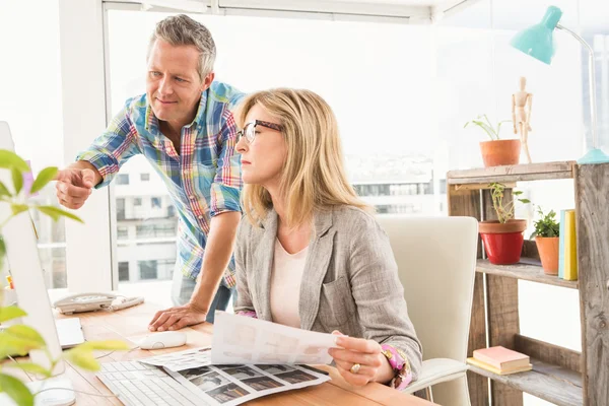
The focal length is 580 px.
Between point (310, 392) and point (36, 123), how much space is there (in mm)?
3515

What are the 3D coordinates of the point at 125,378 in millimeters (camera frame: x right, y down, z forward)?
(-317, 310, 1028)

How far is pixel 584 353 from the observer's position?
2117mm

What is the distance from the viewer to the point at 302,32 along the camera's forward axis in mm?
4426

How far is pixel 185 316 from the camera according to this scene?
4.91 ft

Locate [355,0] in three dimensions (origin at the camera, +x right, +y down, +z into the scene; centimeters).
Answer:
(40, -157, 450)

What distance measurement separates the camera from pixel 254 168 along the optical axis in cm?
146

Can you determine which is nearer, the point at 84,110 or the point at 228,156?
the point at 228,156

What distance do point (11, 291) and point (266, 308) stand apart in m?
0.68

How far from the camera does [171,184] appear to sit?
202 centimetres

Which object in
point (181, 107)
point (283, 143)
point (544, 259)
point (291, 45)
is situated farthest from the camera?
point (291, 45)

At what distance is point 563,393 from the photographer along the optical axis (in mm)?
2270

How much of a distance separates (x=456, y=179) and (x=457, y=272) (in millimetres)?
1470

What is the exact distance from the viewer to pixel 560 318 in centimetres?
331

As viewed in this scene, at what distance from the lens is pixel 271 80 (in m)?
4.28

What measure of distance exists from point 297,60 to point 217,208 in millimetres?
2858

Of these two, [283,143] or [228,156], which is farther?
[228,156]

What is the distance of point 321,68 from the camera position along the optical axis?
4445mm

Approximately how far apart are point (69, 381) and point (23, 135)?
3.25 m

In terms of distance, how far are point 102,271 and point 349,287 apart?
2973 mm

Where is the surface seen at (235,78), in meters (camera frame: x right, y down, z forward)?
(-0.50, -0.90, 4.20)

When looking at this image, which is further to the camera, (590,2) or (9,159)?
(590,2)

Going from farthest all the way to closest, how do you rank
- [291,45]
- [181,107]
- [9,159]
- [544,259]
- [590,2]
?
[291,45] > [590,2] > [544,259] > [181,107] > [9,159]
